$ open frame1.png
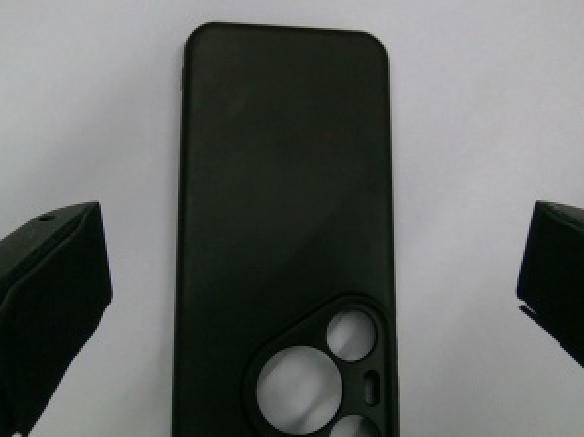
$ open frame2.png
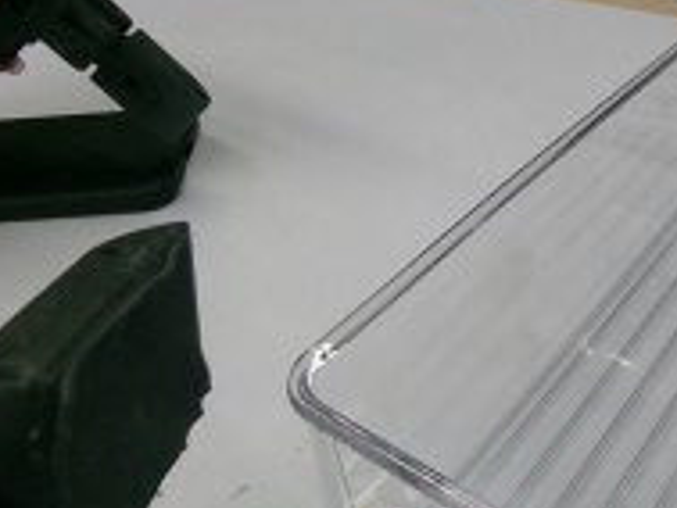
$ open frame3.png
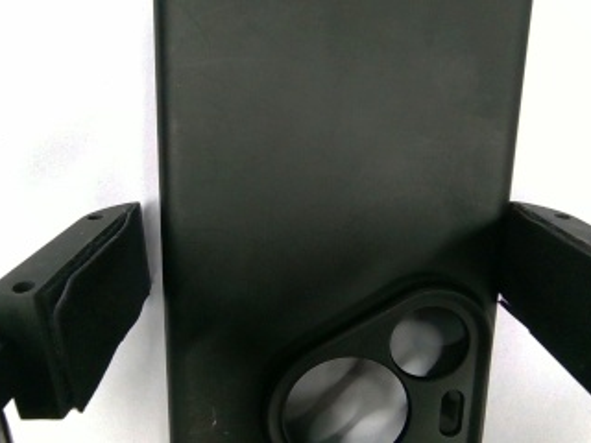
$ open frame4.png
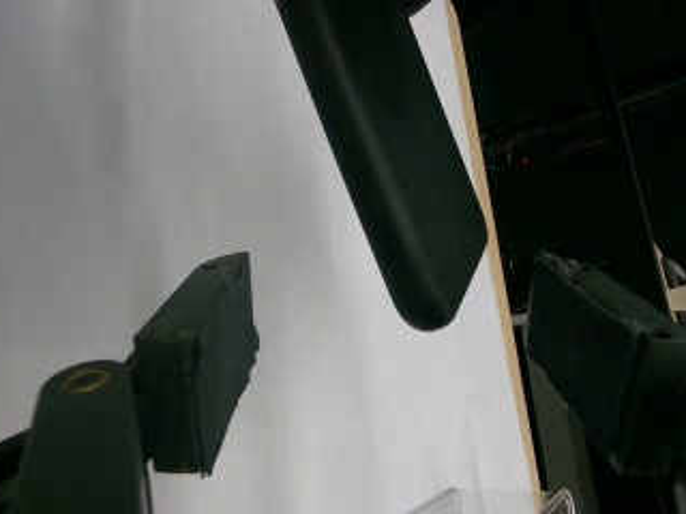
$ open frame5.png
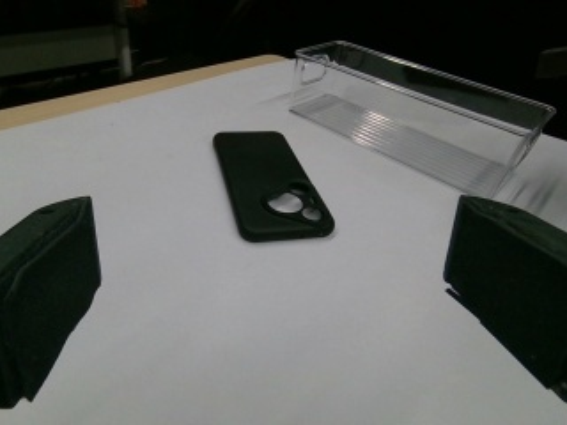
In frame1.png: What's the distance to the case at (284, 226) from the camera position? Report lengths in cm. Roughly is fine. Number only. 15
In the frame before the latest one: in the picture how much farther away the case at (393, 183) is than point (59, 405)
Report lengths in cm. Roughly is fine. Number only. 5
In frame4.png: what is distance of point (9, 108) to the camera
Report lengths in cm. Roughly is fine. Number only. 15
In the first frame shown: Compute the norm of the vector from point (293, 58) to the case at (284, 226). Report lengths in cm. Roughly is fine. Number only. 6
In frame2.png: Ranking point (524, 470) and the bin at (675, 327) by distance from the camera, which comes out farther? bin at (675, 327)
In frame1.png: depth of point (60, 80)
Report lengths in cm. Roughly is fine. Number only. 16
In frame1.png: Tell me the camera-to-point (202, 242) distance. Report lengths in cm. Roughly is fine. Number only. 15
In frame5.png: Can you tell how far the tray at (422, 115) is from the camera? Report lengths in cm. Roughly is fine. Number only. 41
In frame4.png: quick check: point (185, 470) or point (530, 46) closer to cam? point (185, 470)
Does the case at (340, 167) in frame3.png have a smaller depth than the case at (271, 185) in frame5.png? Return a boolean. true
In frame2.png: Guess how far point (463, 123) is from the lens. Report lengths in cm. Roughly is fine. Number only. 36
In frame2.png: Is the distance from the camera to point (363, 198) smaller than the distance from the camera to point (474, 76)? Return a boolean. true
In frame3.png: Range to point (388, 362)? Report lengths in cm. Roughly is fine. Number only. 8
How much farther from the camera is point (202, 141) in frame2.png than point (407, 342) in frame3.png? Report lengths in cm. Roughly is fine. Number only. 28
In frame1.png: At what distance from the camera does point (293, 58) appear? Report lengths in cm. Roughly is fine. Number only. 16
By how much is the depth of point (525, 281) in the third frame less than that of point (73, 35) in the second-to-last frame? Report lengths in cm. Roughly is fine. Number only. 10
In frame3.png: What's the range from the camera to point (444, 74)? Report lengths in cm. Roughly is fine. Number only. 8
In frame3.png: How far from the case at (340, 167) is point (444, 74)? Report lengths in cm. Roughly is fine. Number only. 3
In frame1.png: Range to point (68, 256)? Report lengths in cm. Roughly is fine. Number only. 7
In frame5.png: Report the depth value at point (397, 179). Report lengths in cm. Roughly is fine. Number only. 40
